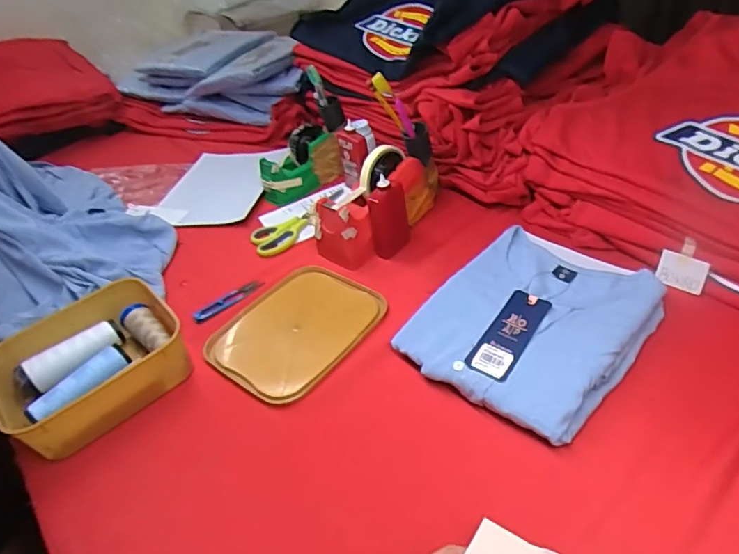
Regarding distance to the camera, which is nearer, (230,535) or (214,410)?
(230,535)

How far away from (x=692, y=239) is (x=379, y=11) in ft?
2.396

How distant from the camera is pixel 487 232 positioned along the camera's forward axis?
76.9cm

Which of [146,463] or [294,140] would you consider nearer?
[146,463]

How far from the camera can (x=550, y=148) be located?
0.697m

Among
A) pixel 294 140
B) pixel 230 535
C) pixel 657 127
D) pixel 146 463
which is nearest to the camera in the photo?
pixel 230 535

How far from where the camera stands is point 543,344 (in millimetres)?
543

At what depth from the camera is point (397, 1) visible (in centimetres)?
103.2

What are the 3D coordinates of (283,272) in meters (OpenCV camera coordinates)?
(-0.123, -0.007, 0.774)

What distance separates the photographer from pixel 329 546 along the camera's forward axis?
1.562ft

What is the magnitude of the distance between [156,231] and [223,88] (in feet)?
1.373

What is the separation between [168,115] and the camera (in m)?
1.246

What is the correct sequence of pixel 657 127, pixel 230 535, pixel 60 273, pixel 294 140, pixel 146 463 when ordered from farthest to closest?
pixel 294 140 > pixel 60 273 > pixel 657 127 > pixel 146 463 > pixel 230 535

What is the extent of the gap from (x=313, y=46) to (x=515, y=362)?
0.788 meters

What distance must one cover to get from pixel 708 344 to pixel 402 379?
0.330m

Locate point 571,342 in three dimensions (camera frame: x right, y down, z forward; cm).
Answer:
(21.0, 6.8, 53.9)

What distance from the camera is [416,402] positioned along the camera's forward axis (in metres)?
0.556

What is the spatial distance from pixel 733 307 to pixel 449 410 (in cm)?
34.8

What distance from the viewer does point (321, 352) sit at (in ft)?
2.140

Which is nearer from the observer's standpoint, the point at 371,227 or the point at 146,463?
the point at 146,463

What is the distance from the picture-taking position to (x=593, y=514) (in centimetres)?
43.8

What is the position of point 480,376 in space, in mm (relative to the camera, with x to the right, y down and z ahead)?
(113, 101, 534)

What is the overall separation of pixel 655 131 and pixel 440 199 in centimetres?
31.5
